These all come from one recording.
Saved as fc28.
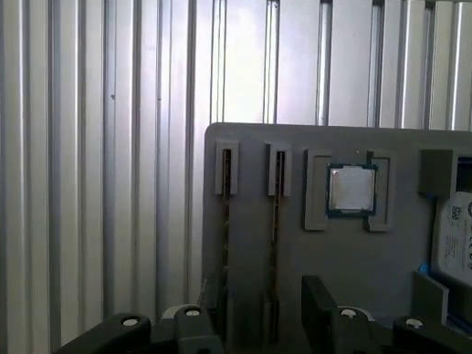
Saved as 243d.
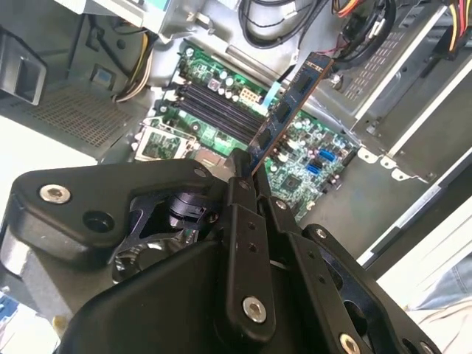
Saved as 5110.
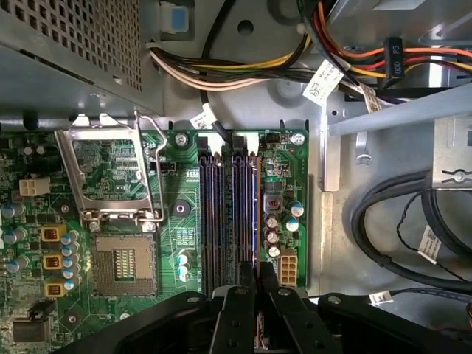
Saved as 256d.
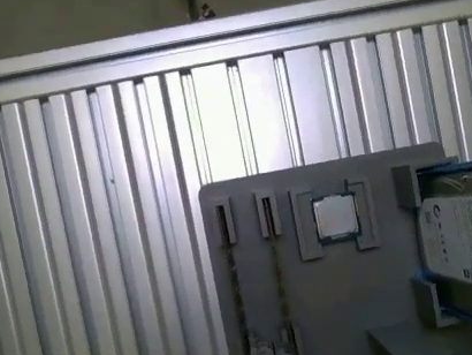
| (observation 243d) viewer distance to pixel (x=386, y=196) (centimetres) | 30 |
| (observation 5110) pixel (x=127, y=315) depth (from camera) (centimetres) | 19 |
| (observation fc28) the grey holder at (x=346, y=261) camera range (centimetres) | 27 |
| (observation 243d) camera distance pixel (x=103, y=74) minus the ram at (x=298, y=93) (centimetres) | 20 |
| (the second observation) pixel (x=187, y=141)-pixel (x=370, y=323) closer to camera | pixel (x=370, y=323) |
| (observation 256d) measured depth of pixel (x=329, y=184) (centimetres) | 37 |
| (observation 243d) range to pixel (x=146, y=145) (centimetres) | 37 |
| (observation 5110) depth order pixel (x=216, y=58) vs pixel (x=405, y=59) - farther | pixel (x=216, y=58) |
